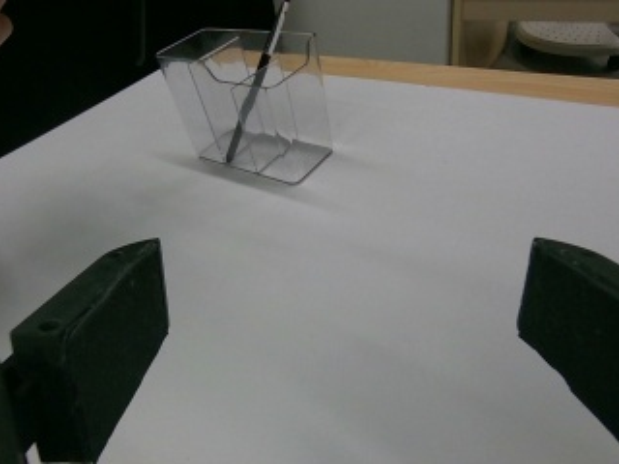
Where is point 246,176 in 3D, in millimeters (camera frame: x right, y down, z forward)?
(-55, -48, 368)

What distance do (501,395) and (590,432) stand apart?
3.5 centimetres

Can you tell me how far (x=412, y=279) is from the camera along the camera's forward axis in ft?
0.833

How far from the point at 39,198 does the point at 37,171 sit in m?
0.064

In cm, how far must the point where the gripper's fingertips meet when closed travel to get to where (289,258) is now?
17.4

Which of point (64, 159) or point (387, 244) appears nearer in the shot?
point (387, 244)

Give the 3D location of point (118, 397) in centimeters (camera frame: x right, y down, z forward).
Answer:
(-3.3, 2.9, 7.2)

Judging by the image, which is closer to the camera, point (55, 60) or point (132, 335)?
point (132, 335)

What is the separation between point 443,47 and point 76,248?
141.4 centimetres

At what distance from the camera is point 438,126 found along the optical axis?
374 millimetres

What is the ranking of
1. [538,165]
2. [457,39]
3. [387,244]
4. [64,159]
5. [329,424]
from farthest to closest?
[457,39] > [64,159] > [538,165] > [387,244] > [329,424]

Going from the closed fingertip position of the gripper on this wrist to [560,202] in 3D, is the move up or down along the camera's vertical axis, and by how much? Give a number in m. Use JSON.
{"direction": "up", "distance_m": 0.026}

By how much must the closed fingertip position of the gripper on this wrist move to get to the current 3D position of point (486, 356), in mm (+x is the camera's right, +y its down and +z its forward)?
(81, 56, 98)

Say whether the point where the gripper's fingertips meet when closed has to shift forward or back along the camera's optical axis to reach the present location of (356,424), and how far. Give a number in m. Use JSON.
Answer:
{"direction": "forward", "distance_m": 0.084}

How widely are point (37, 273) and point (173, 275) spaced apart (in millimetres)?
118

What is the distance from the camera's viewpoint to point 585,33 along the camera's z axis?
1575mm

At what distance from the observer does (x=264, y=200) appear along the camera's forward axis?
339 millimetres

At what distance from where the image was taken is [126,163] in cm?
42.7

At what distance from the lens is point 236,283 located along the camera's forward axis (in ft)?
0.907

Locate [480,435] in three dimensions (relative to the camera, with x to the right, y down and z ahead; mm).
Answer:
(75, 89, 183)

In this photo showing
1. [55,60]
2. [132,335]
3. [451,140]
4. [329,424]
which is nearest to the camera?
[132,335]

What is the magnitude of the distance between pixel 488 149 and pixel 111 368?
330 mm

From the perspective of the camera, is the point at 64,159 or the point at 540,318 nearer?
the point at 540,318

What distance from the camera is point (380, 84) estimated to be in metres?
0.456

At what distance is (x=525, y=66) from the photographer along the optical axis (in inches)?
67.44

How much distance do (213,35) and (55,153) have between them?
250mm

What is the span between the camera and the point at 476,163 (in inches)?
12.81
